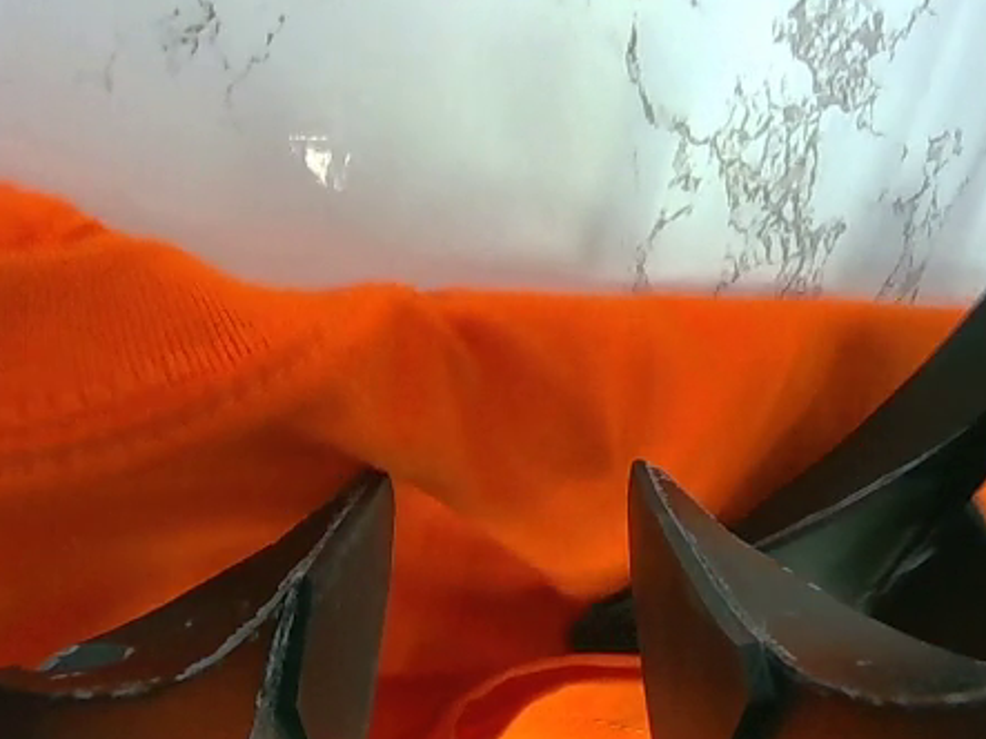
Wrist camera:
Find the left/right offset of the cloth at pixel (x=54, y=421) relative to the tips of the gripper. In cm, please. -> 5.2 cm left, more or less.
